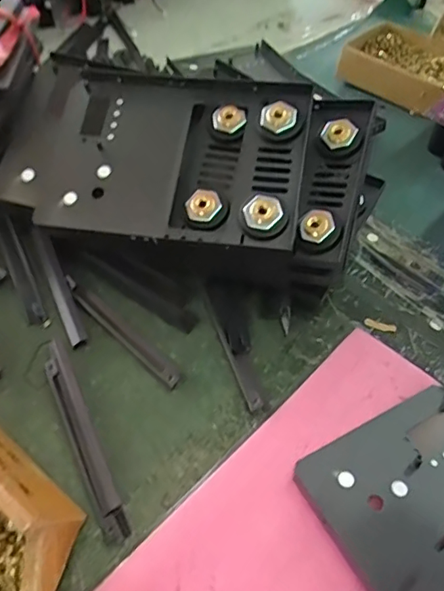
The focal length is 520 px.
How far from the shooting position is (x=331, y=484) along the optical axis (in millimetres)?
352

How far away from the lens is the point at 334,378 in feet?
1.39

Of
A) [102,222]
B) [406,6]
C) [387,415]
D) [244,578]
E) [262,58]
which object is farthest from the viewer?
[406,6]

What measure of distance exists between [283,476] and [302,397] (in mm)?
68

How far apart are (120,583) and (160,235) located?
9.65 inches

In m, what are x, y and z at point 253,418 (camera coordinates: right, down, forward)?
(0.024, 0.093, 0.396)

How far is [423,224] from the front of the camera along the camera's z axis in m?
0.55

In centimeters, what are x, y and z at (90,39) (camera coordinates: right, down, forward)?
(-20.2, -39.7, 82.1)

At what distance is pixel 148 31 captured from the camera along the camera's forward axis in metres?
0.84

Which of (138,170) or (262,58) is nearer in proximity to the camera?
(138,170)

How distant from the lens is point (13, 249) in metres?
0.49

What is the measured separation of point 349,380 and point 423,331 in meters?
0.09

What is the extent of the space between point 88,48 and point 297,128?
1.660ft

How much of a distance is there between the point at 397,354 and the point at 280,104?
0.748ft

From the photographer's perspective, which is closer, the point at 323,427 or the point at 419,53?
the point at 323,427

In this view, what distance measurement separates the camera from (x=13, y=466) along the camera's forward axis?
1.082 feet

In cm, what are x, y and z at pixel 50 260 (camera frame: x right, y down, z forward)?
(-15.7, -3.2, 48.5)

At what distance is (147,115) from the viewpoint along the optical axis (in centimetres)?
46.1

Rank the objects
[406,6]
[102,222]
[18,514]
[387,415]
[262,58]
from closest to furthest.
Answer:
[18,514] < [387,415] < [102,222] < [262,58] < [406,6]

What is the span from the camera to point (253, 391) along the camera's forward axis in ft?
1.33

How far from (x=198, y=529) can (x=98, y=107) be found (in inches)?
14.03

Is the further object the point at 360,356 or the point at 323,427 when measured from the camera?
the point at 360,356

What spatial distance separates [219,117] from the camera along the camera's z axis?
453mm
